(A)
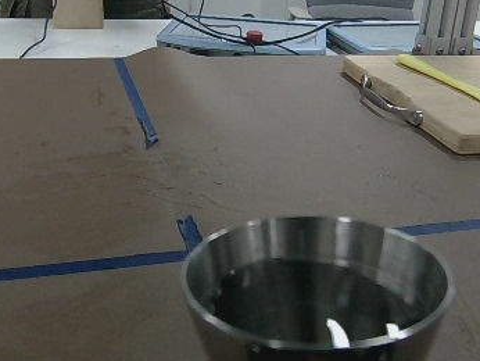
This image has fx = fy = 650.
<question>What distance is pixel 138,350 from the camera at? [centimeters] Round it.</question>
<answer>Approximately 28 cm</answer>
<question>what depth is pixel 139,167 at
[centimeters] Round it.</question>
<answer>Approximately 45 cm</answer>
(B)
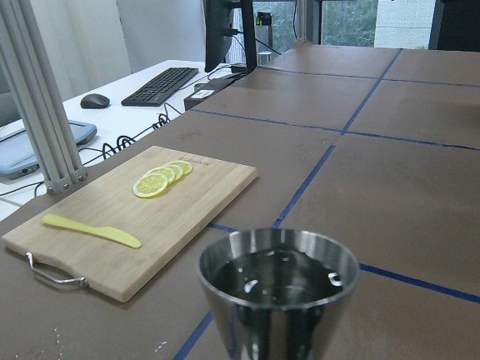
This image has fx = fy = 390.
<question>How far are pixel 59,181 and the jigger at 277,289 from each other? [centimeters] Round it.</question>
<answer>Approximately 59 cm</answer>
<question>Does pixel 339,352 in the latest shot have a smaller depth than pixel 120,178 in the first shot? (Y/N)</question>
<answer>Y</answer>
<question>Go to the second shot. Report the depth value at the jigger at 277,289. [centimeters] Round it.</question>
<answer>Approximately 16 cm</answer>
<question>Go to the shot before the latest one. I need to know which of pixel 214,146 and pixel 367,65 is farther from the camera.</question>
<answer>Pixel 367,65</answer>
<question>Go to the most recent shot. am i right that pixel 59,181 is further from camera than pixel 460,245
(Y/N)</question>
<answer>Y</answer>
